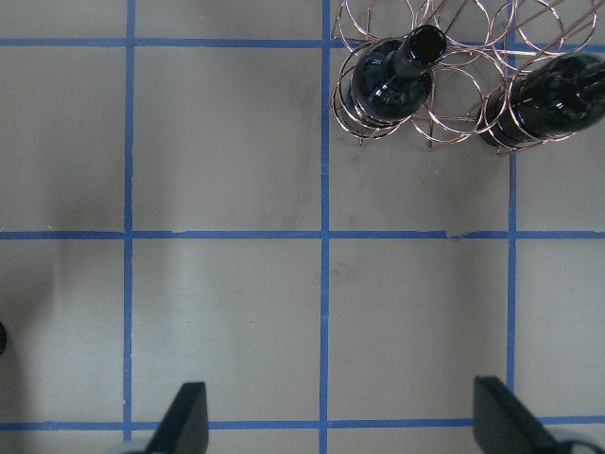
Prompt: 0.9 m — is the spot at pixel (433, 401) closer than that to the camera?
Response: Yep

Prompt: What's the depth to the spot at pixel (501, 392)?
Response: 0.13 m

Prompt: what is distance of the spot at pixel (502, 155) to the camera
Response: 0.54 m

Prompt: Tell me which of the spot at pixel (250, 44) and the spot at pixel (373, 67) is more distant from the lens.
Response: The spot at pixel (250, 44)

Prompt: Say the depth of the spot at pixel (113, 281).
Response: 0.54 m

Prompt: Could you work out the distance between the spot at pixel (113, 281) and the spot at pixel (250, 44)?
Response: 0.34 m

Prompt: What distance is the spot at pixel (497, 298) from the camera at?
Response: 0.55 m

